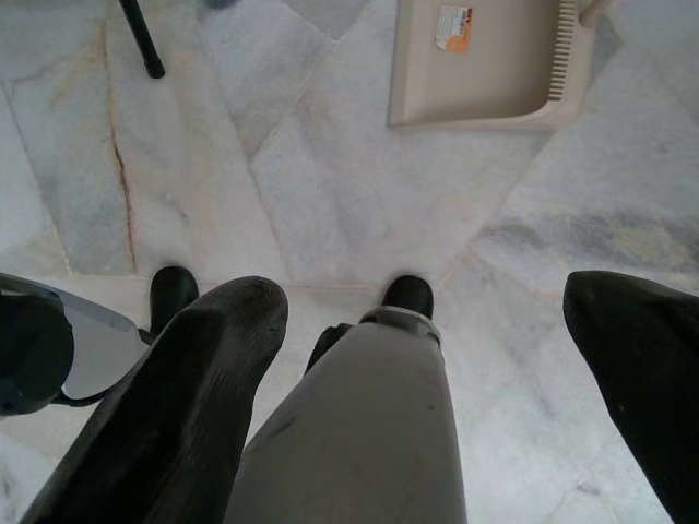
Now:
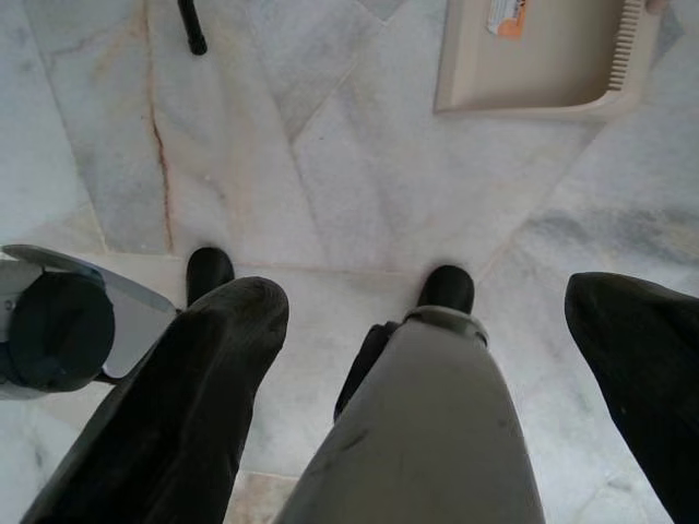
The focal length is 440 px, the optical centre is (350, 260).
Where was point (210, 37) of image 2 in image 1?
[167, 61]
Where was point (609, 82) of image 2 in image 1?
[550, 92]
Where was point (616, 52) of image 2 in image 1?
[554, 64]
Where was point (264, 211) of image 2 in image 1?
[226, 228]
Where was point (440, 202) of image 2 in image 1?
[397, 214]
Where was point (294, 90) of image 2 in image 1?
[251, 109]
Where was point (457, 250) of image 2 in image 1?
[415, 260]
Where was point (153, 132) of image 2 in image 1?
[114, 155]
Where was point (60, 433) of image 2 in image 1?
[26, 460]
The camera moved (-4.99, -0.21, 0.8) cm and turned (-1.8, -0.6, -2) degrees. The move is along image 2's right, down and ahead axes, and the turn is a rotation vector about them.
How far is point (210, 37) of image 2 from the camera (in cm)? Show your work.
Same point in image 1: (167, 61)
Lens distortion: small
Corrected for the turn = (167, 61) rotated by (1.8, 0.6, 2) degrees = (177, 39)
Parallax in x = 177 − 210 = -33 px
Pixels from centre = 177 − 350 = -173 px
Depth = (focal length × move right − pixels from centre × move ahead) / parallax = (440 × (-4.99) − (-173) × 0.8) / (-33) = (-2195.6 − (-138.4)) / (-33) = -2057.2 / (-33) = 62.3 cm
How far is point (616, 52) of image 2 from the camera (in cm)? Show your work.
Same point in image 1: (554, 64)
Lens distortion: small
Corrected for the turn = (554, 64) rotated by (1.8, 0.6, 2) degrees = (570, 54)
Parallax in x = 570 − 616 = -46 px
Pixels from centre = 570 − 350 = 220 px
Depth = (focal length × move right − pixels from centre × move ahead) / parallax = (440 × (-4.99) − 220 × 0.8) / (-46) = (-2195.6 − 176) / (-46) = -2371.6 / (-46) = 51.6 cm
